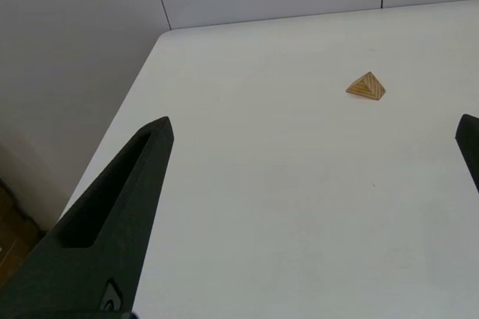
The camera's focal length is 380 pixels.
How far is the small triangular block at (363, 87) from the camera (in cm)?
51.6
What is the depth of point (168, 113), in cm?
50.6
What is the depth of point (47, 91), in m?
0.814
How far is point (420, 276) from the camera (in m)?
0.304
